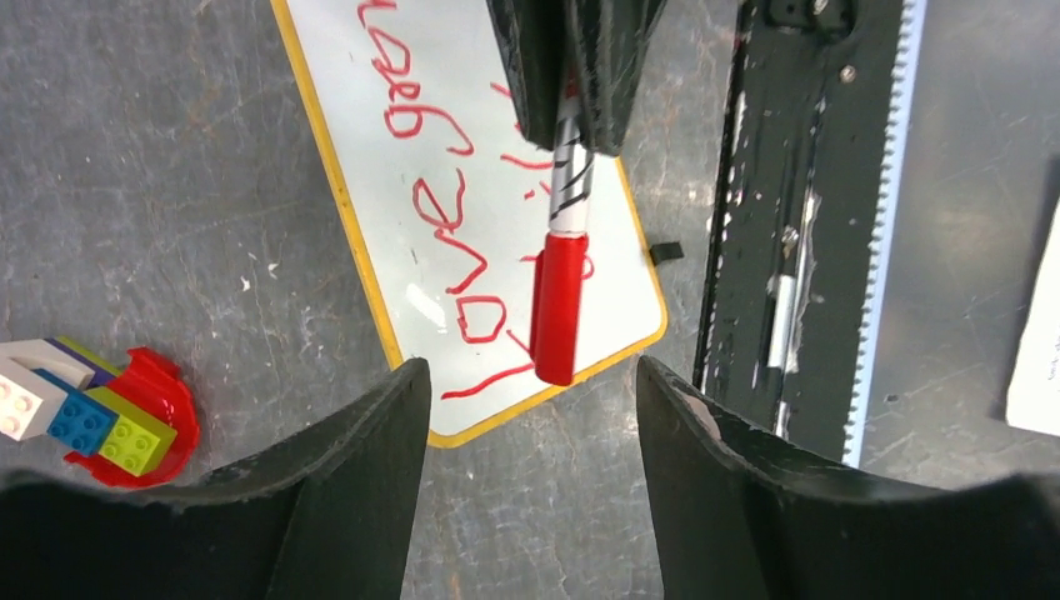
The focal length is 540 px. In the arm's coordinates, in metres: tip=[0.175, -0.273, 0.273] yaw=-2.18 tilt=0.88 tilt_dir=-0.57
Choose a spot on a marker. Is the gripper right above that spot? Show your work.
Marker: at (558, 271)
Spot straight below the gripper: (531, 369)
Error right in the picture ≈ 0.008 m
Error up in the picture ≈ 0.027 m
Picture right, in the arm's axes = (cos(yaw), sin(yaw)) = (cos(-2.18), sin(-2.18)) = (-0.572, -0.820)
Picture up, in the arm's axes = (-sin(yaw), cos(yaw)) = (0.820, -0.572)
Move = error right × picture right + error up × picture up = 0.008 × (-0.572, -0.820) + 0.027 × (0.820, -0.572) = (0.018, -0.022) m
Goal = tip + move = (0.175, -0.273) + (0.018, -0.022) = (0.193, -0.295) m
Length of the move = √(0.018² + (-0.022)²) = 0.028 m
Lined up (within 0.02 m)? 0.028 ≥ 0.02, so no
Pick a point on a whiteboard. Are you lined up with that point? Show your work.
Whiteboard: at (431, 163)
Spot straight below the gripper: (531, 369)
Error right in the picture ≈ -0.059 m
Error up in the picture ≈ 0.091 m
Picture right, in the arm's axes = (cos(yaw), sin(yaw)) = (cos(-2.18), sin(-2.18)) = (-0.572, -0.820)
Picture up, in the arm's axes = (-sin(yaw), cos(yaw)) = (0.820, -0.572)
Move = error right × picture right + error up × picture up = -0.059 × (-0.572, -0.820) + 0.091 × (0.820, -0.572) = (0.108, -0.004) m
Goal = tip + move = (0.175, -0.273) + (0.108, -0.004) = (0.283, -0.277) m
Length of the move = √(0.108² + (-0.004)²) = 0.108 m
Lined up (within 0.02 m)? 0.108 ≥ 0.02, so no
